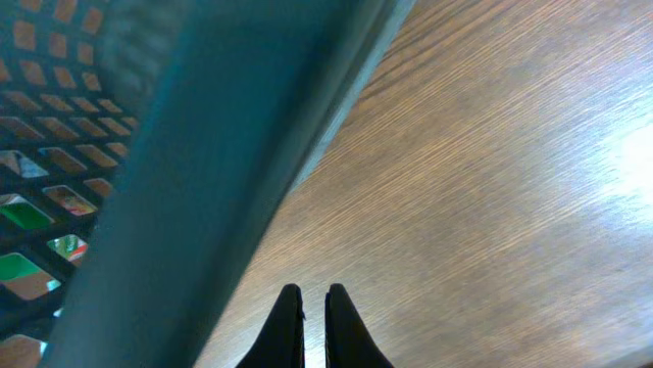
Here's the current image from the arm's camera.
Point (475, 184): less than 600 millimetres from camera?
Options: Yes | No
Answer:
Yes
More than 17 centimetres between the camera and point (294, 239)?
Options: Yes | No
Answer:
Yes
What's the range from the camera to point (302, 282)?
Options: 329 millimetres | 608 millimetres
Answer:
329 millimetres
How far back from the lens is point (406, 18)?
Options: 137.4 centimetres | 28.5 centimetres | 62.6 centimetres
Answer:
28.5 centimetres
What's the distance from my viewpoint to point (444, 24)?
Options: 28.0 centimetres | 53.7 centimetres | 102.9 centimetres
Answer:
28.0 centimetres
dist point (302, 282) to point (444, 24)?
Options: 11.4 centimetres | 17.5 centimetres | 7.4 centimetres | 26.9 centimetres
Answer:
26.9 centimetres
